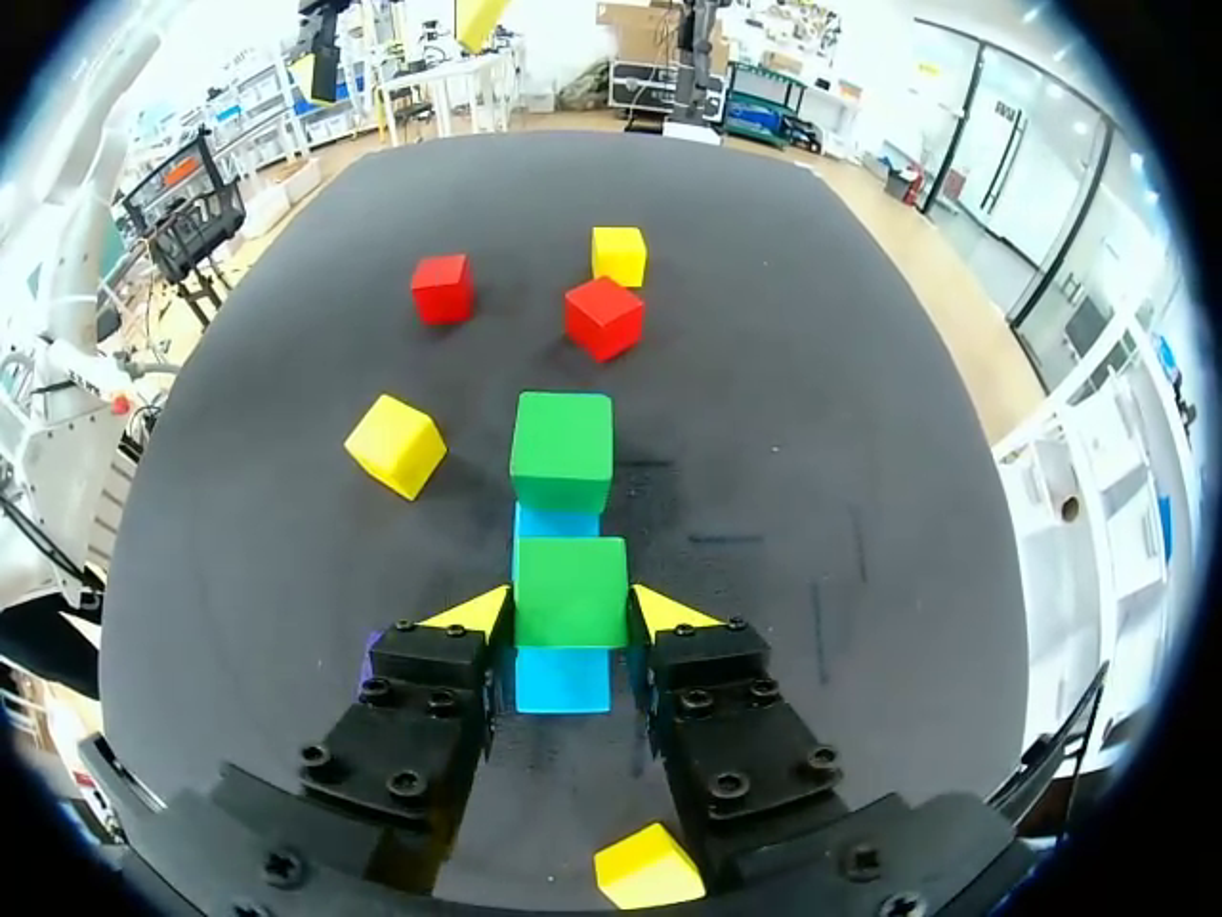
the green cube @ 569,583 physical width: 3 cm.
